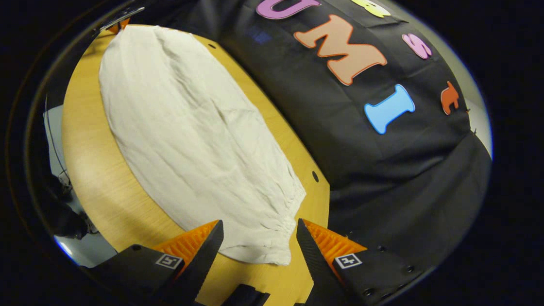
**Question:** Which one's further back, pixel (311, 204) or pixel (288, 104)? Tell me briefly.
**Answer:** Farther: pixel (288, 104)

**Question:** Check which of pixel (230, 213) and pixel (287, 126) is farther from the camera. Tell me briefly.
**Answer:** Pixel (287, 126), I'd say.

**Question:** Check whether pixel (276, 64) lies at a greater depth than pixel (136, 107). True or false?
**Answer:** true

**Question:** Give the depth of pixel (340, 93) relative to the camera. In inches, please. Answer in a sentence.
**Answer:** It's about 24 in away.

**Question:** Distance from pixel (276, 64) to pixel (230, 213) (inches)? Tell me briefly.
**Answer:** roughly 28 in

